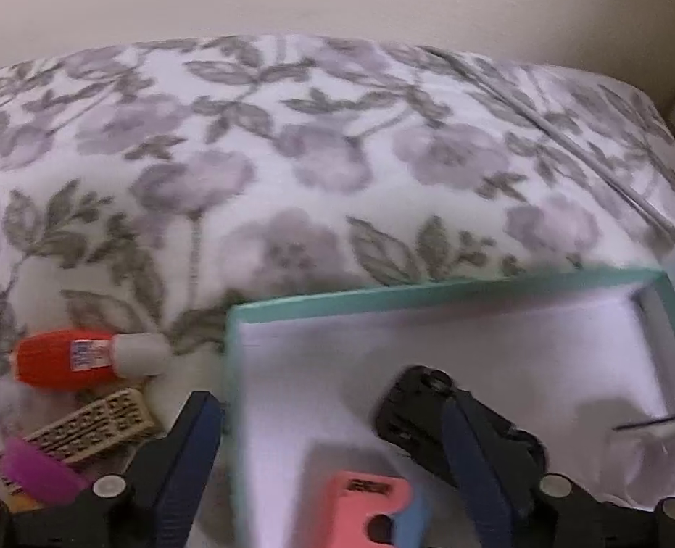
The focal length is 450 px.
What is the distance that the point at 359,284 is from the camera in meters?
0.212

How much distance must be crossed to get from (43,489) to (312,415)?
114 mm

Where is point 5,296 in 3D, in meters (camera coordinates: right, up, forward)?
(-0.179, -0.011, 0.191)

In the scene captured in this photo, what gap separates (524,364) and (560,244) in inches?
3.26

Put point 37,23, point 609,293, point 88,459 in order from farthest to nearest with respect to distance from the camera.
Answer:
1. point 37,23
2. point 609,293
3. point 88,459

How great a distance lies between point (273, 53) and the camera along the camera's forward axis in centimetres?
30.3

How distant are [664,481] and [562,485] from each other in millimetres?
158

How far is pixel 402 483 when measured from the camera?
0.147 meters

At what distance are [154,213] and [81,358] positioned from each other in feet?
0.297

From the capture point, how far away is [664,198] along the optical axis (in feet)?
0.893

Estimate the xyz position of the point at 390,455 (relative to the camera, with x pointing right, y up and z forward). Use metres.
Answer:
(0.022, -0.074, 0.171)

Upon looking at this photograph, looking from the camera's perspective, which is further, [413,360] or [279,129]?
[279,129]

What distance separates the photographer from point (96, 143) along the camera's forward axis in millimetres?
248

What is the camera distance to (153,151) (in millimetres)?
246

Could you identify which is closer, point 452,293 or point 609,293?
point 452,293

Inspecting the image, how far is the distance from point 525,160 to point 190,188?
0.684 feet

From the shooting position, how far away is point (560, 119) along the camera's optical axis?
0.984 feet

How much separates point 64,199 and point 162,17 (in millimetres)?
190

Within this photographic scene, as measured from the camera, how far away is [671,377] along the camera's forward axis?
7.49 inches

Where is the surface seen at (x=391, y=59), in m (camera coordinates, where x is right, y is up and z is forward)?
(0.042, 0.164, 0.311)

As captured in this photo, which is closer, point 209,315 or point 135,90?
point 209,315

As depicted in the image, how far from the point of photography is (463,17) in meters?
0.324

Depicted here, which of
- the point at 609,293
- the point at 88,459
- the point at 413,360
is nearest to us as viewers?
the point at 88,459
